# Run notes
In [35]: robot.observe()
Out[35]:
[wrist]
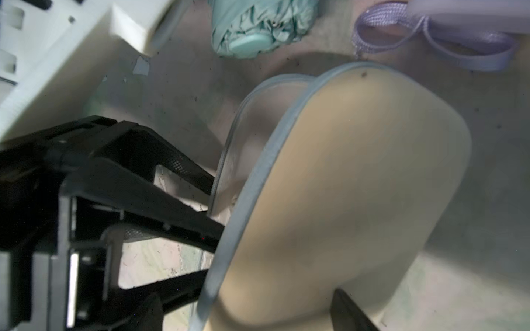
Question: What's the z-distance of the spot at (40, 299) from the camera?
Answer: 6.9 centimetres

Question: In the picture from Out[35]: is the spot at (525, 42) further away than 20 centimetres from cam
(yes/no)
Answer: no

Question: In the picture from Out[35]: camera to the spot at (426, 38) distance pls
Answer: 11.8 centimetres

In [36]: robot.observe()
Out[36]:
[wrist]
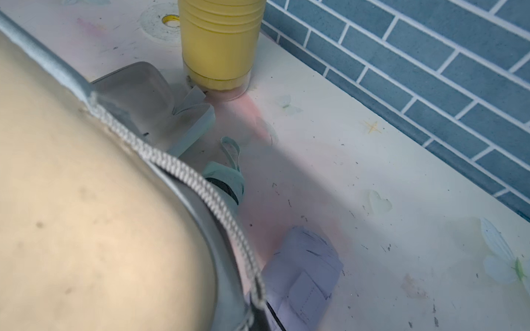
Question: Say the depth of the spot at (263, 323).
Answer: 7.5 centimetres

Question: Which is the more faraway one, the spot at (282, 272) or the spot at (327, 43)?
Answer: the spot at (327, 43)

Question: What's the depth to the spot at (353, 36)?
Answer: 44.7 centimetres

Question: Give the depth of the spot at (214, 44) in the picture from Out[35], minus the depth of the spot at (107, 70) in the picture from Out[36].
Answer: -26.0 centimetres

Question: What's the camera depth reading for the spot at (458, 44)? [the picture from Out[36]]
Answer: 37.0 centimetres

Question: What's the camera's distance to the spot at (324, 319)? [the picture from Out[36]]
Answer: 27.7 centimetres

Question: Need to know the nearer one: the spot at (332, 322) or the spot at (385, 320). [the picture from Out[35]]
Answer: the spot at (332, 322)

